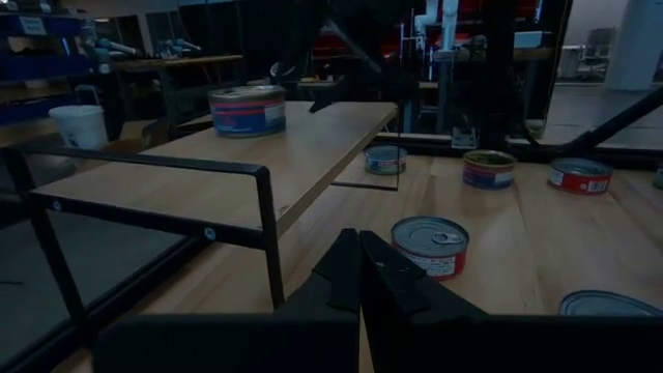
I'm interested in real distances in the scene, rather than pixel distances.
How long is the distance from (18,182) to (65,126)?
3.62m

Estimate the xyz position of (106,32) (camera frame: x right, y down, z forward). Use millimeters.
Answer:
(-2688, -1863, 3926)

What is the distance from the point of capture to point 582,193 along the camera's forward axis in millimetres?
524

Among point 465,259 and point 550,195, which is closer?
point 465,259

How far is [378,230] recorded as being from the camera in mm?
452

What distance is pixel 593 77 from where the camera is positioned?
4.22 metres

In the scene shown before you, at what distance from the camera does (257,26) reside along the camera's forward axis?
3.78m

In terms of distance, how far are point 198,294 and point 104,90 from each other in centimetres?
361.8

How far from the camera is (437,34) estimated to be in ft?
8.14

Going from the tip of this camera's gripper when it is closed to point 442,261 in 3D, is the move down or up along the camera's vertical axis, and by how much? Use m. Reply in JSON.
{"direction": "down", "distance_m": 0.054}

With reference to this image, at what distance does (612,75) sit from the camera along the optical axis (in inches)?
160.95

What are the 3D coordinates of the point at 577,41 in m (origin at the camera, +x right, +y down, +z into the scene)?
(3.045, -1.849, 4.141)

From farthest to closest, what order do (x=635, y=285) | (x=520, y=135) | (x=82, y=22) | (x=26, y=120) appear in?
(x=82, y=22)
(x=26, y=120)
(x=520, y=135)
(x=635, y=285)

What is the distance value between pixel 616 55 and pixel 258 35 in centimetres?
426.9

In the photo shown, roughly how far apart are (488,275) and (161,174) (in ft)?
1.09

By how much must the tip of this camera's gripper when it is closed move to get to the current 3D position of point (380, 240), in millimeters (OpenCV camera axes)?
(3, -5, -13)

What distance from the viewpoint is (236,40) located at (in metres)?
3.88

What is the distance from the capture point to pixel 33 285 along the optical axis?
1.61 m

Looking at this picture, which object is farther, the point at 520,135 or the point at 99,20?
the point at 99,20

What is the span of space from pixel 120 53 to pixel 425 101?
9.541ft

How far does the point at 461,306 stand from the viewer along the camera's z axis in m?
0.06

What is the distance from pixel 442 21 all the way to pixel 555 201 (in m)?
2.19

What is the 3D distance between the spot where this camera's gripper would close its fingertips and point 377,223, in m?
0.36

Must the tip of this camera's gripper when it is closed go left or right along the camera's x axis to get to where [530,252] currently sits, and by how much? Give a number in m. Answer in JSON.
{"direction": "right", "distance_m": 0.223}

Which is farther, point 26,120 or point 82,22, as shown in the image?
point 82,22

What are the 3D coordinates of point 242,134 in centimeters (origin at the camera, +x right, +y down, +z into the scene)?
(-9.5, -5.9, 35.1)

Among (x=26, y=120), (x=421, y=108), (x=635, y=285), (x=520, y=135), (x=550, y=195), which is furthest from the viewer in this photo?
(x=26, y=120)
